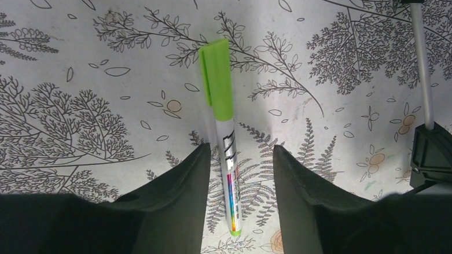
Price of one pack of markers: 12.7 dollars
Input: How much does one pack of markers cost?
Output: One pack of markers costs 12.7 dollars.
Input: Is the gripper more to the left than the green-capped marker located at column 223, row 127 is? (yes/no)
Output: No
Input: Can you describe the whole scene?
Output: A white marker with a bright green cap lies on a pale surface covered in dark drawings of leaves, branches and small flowers. Two dark gripper fingers reach in from the bottom edge on either side of the marker's lower end. At the right edge there is a dark object with a pale rod running up from it.
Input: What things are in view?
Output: A white marker with a green cap, a leaf-patterned surface, two dark gripper fingers, and a dark object with a pale rod at the right edge.
